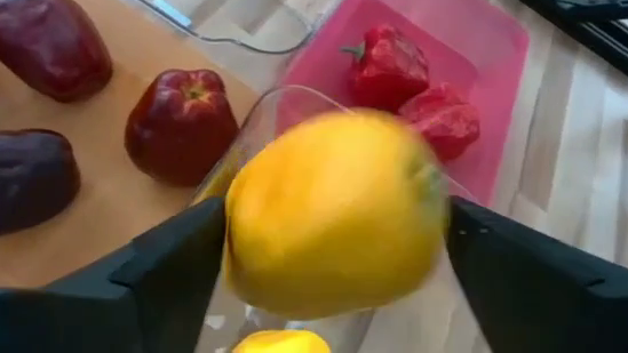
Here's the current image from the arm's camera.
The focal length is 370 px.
Suppose the yellow fruit at (331, 210) gets towed away from the red apple at (179, 126). Which side of the yellow fruit at (331, 210) is at the front, right or left?
right
If this photo were rotated 90 degrees counterclockwise, would the red apple at (179, 126) be below or above the yellow fruit at (331, 210)?
below
Which of the red apple at (179, 126) or the yellow fruit at (331, 210) sits with a smaller gap to the image's lower border?
the yellow fruit
